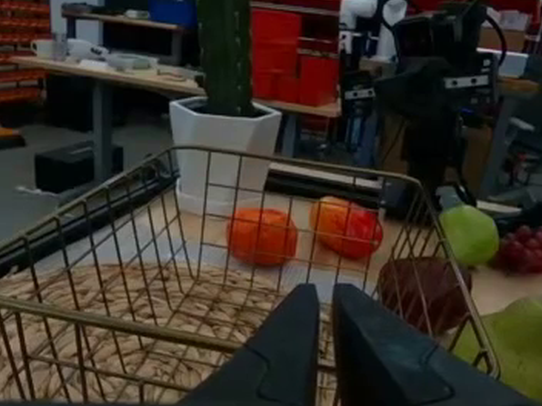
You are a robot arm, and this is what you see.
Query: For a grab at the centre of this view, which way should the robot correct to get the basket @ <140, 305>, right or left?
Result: left
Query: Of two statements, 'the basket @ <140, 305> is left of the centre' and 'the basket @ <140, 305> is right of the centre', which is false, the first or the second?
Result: the second
